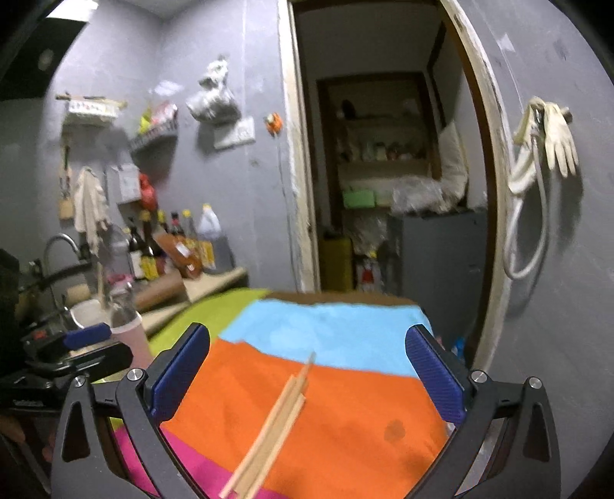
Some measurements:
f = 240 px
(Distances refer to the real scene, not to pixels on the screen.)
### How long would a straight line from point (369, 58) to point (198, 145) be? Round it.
1.73 metres

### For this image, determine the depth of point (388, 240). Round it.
1.41 metres

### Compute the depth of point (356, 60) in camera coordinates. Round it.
1.50 metres

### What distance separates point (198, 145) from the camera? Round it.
0.80 metres

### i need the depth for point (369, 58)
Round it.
1.45 metres

